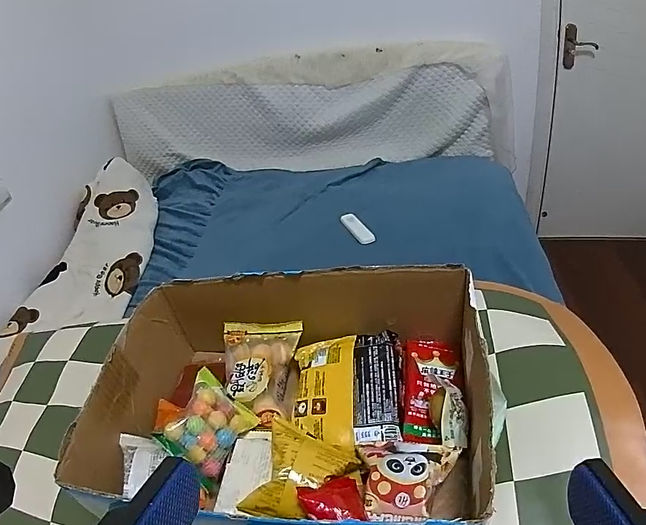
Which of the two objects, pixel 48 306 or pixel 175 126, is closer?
pixel 48 306

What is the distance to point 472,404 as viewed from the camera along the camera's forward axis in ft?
1.118

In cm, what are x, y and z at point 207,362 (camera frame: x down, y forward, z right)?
(11.2, 49.9, -13.6)

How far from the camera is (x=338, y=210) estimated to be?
144.6cm

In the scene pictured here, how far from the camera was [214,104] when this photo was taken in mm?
1666

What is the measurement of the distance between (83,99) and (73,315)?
908 millimetres

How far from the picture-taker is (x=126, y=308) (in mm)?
1209

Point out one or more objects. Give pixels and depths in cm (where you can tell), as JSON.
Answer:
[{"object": "panda pack", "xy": [400, 482], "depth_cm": 29.4}, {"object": "white remote", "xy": [357, 228], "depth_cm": 134.8}, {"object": "red pack", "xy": [429, 384]}, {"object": "closed white door", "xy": [625, 57], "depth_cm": 142.7}, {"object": "open cardboard box", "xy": [109, 391], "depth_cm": 38.1}, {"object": "yellow bag", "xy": [323, 395], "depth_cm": 39.3}]

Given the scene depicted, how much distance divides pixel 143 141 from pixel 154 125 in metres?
0.087

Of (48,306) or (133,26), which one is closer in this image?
(48,306)

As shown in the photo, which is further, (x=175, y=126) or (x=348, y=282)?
(x=175, y=126)

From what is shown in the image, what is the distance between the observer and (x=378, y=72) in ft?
5.099

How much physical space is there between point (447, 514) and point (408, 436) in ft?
0.251

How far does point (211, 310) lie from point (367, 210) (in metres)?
1.000

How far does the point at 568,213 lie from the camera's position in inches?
74.78

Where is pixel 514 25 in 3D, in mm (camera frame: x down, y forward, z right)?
(-952, 1444, 684)

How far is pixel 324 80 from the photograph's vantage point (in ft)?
5.211

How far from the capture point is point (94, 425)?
0.349m
